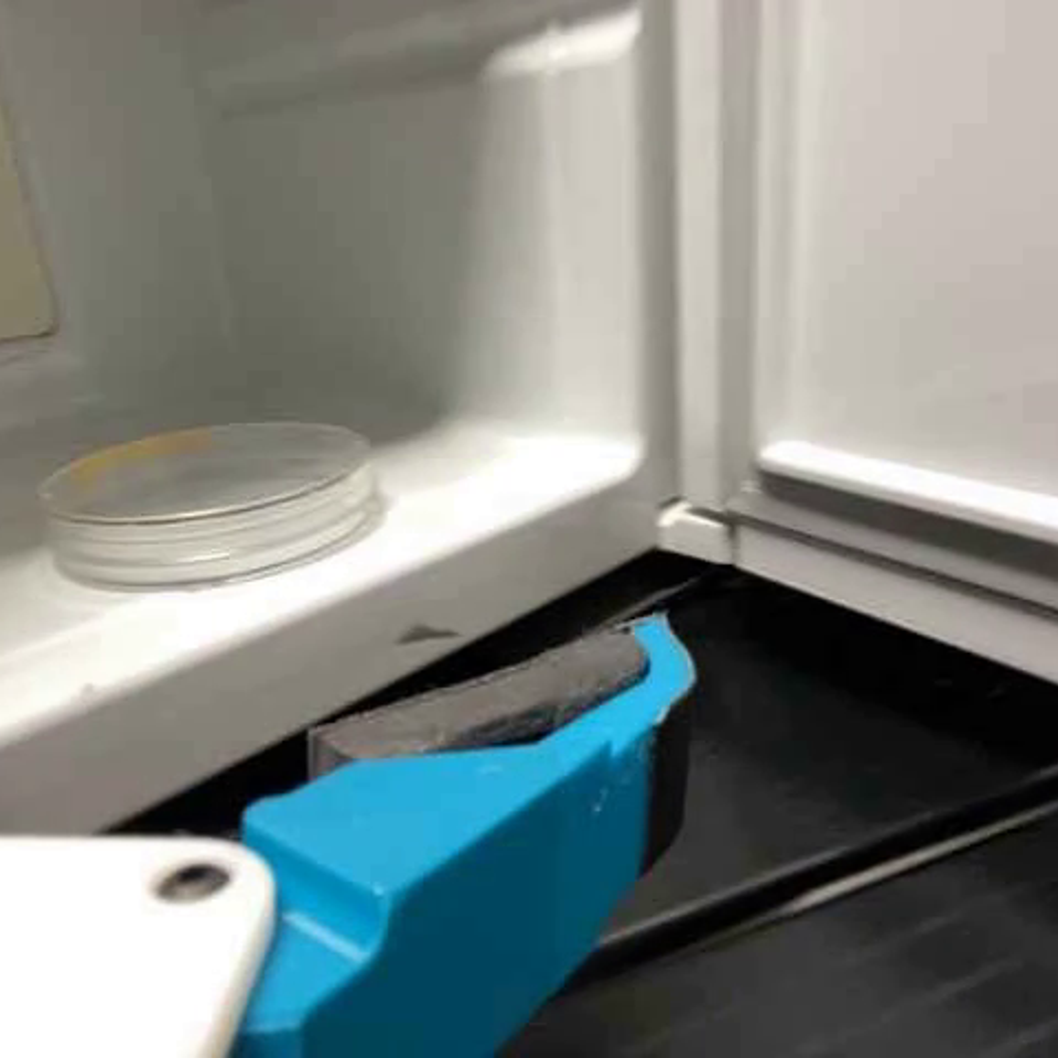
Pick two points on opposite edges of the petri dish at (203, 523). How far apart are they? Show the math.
True size ≈ 8.9 cm
Opposite edges: (49, 528), (374, 478)
Size in the image = √((374 − 49)² + (528 − 478)²) = 329 px
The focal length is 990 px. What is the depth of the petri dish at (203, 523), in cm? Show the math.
Depth = focal length × true size / size in the image = 990 × 8.9 / 329 = 26.8 cm
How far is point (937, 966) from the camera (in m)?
0.204
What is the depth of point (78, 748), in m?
0.204
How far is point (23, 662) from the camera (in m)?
0.222
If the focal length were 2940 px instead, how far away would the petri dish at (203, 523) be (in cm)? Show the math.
Depth = focal length × true size / size in the image = 2940 × 8.9 / 329 = 79.5 cm
